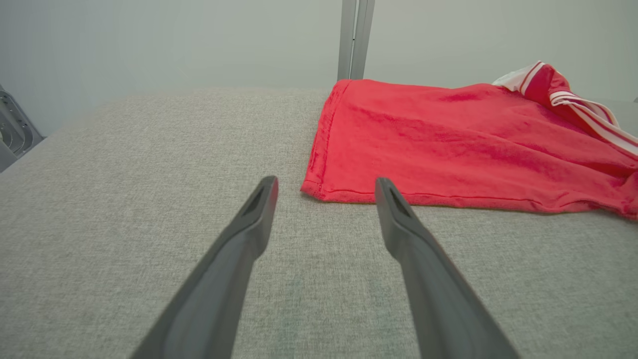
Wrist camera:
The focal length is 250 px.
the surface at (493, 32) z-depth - 61cm
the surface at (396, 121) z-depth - 26cm
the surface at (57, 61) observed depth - 61cm
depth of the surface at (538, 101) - 31cm
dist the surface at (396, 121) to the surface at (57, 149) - 37cm
